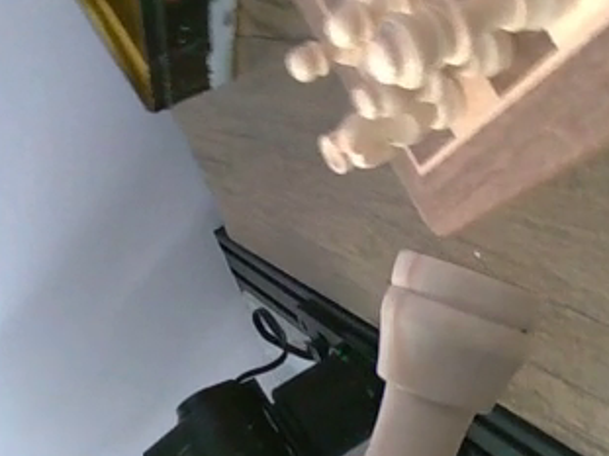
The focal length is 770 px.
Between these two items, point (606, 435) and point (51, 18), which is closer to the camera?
point (606, 435)

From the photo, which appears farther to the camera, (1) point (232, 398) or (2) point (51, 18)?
(2) point (51, 18)

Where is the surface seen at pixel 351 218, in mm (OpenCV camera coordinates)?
(26, -5, 424)

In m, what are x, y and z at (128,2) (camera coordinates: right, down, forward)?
(-0.111, -0.142, 0.511)

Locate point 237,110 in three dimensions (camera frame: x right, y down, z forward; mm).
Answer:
(-43, -76, 516)

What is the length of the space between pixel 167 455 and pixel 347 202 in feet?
0.627

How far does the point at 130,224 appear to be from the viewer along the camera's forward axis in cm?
74.1

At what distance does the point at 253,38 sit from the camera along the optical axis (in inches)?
16.90

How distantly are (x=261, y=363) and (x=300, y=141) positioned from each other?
0.435m

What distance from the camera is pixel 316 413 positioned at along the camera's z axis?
1.561ft

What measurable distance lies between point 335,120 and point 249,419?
0.194m

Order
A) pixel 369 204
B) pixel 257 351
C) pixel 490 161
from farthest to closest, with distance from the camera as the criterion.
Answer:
pixel 257 351 → pixel 369 204 → pixel 490 161

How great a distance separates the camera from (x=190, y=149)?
0.682 m

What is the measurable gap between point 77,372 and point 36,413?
0.055 metres

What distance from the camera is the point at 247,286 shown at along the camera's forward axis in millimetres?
752

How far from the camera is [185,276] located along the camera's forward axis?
0.772m

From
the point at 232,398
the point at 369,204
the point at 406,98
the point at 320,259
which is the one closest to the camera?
the point at 406,98

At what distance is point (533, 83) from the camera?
0.197m

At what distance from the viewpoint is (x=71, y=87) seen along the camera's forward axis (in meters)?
0.699

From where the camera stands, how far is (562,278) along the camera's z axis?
269 mm

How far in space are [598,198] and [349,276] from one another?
25.3 centimetres

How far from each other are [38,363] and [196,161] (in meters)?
0.249

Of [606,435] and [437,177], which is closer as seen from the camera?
[437,177]
